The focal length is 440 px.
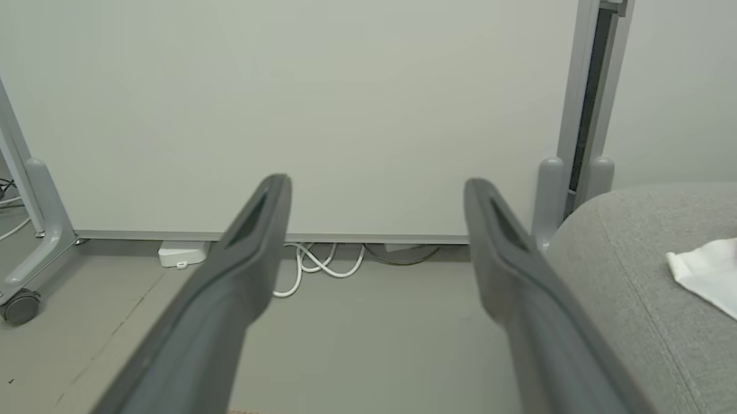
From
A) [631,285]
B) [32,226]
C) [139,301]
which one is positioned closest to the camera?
[631,285]

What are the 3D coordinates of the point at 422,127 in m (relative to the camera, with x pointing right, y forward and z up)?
(0.090, 0.727, 0.134)

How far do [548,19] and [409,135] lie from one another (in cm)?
27.6

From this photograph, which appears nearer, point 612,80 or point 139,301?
point 612,80

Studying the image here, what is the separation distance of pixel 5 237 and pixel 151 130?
1.987ft

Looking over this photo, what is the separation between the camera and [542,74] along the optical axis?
657mm

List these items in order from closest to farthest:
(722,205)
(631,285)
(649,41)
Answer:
(631,285) → (722,205) → (649,41)

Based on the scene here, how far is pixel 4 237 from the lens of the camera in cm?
107.6

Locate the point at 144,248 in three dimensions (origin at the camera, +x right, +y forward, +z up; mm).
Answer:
(-499, 1001, -91)

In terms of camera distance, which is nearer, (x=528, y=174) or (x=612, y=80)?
(x=612, y=80)

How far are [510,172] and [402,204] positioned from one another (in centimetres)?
20.1

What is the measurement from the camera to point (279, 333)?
77.6 centimetres

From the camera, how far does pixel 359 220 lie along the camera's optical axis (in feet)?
2.762

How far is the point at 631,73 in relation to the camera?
2.098ft

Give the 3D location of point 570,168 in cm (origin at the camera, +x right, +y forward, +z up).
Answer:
(34.4, 74.1, 6.6)

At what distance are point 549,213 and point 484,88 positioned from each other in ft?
0.869

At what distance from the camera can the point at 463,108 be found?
0.701 metres

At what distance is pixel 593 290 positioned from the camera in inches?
14.65

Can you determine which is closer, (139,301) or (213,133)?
(213,133)

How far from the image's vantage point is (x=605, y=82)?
653 millimetres

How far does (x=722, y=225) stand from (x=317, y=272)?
0.685 m

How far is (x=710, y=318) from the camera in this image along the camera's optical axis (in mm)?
285

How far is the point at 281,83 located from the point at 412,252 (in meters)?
0.430
